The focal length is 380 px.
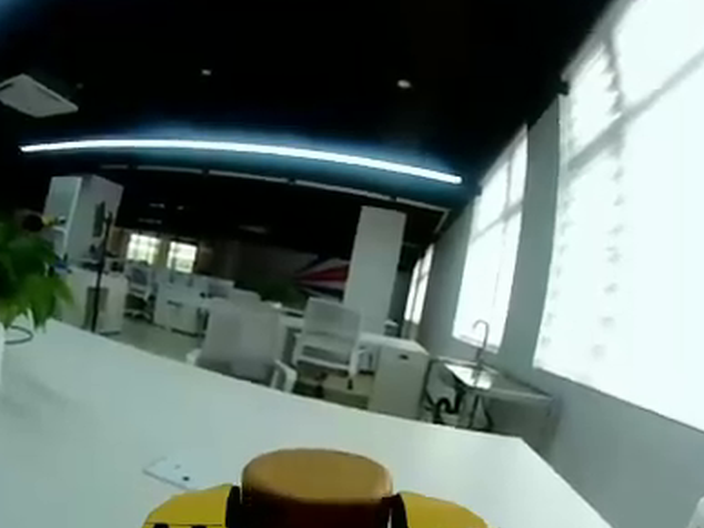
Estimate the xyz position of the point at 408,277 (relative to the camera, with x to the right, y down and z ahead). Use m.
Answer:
(0.754, 0.176, 5.116)

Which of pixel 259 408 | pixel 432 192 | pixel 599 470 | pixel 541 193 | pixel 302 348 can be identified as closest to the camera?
pixel 259 408

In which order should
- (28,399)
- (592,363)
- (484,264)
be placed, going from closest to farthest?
(28,399) < (592,363) < (484,264)

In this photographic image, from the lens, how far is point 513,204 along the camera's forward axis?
115.99 inches

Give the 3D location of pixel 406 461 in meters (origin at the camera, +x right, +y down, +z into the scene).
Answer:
(0.108, 0.369, 0.655)

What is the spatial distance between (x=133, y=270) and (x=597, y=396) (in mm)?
5010

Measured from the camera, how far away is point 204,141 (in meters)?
3.949

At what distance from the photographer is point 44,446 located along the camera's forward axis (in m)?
0.353

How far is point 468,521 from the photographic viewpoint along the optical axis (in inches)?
3.02

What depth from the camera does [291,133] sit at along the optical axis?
13.048 feet

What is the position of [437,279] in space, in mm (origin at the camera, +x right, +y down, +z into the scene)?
(1096, 187, 4863)

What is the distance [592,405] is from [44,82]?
4715mm

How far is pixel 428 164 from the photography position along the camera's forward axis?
415.1 centimetres

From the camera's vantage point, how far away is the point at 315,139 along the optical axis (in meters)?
4.022

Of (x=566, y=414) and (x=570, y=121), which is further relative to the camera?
(x=570, y=121)

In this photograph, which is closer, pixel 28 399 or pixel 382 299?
pixel 28 399

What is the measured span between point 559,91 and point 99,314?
4.913 meters

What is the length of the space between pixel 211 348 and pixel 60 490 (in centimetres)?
241.8

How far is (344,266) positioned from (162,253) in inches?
96.09

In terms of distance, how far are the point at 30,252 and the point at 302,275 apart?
439.9cm

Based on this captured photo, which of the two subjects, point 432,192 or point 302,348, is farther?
point 432,192

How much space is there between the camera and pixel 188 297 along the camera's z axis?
4282 mm

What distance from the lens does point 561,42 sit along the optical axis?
79.70 inches
